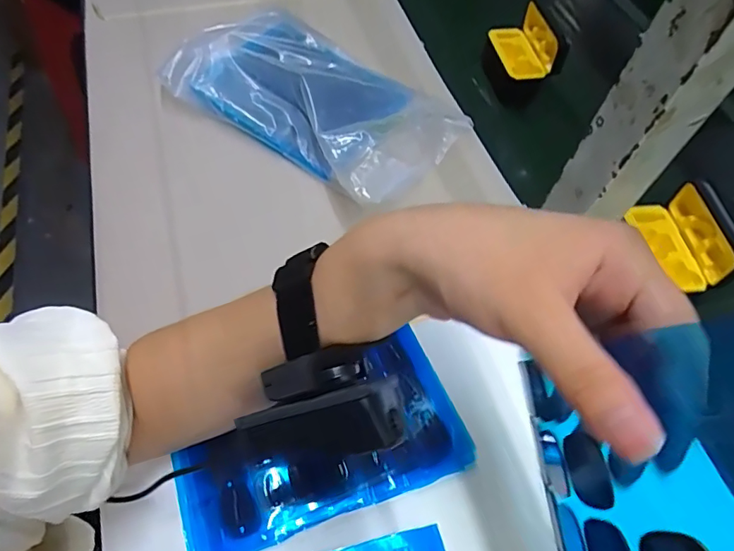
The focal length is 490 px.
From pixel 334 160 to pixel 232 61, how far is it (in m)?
0.21

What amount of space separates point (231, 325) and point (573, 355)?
16.2cm

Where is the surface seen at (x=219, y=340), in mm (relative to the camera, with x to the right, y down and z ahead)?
(-76, 33, 245)

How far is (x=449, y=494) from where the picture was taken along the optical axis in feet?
1.08

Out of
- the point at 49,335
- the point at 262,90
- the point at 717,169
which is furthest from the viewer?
the point at 717,169

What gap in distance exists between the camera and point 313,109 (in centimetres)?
44.7

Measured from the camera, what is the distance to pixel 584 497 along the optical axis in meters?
0.17

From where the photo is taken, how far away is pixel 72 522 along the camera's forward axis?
27.3 cm

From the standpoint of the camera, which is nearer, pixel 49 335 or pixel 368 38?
pixel 49 335

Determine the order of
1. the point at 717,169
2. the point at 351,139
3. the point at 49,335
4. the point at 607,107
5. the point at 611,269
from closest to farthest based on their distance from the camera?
the point at 611,269 → the point at 49,335 → the point at 607,107 → the point at 351,139 → the point at 717,169

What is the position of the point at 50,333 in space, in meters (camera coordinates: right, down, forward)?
(-0.156, 0.029, 0.231)

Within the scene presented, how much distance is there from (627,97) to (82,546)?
16.29 inches

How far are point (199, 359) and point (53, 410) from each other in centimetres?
6.9

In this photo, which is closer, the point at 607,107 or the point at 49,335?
the point at 49,335

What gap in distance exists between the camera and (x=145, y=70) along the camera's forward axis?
0.58m

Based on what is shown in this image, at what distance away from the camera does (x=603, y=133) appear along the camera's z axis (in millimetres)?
327

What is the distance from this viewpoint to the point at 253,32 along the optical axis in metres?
0.54

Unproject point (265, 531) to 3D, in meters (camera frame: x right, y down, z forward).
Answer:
(-0.063, 0.158, 0.291)

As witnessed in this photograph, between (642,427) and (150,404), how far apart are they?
0.754 ft

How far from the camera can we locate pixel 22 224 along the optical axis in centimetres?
133.6

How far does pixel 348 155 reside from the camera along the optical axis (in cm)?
41.1

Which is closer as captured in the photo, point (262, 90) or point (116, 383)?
point (116, 383)

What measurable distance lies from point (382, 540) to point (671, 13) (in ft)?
1.09
